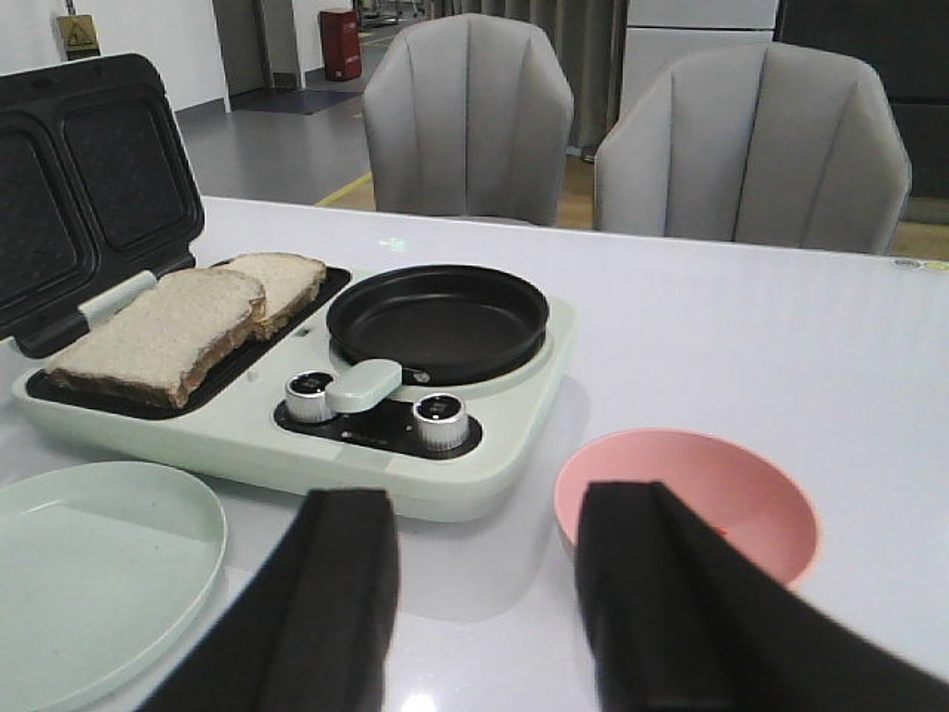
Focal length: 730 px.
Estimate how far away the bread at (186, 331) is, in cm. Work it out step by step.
Real size: about 13.2 cm
Endpoints: (102, 393), (257, 280)
Size in pixels = sqrt((257 - 102)^2 + (393 - 280)^2) = 192 px
Distance from the camera = focal length * real size / size in pixels = 730 * 13.2 / 192 = 50.2 cm
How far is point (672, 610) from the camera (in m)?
0.080
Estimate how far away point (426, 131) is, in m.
1.755
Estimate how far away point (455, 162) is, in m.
1.799
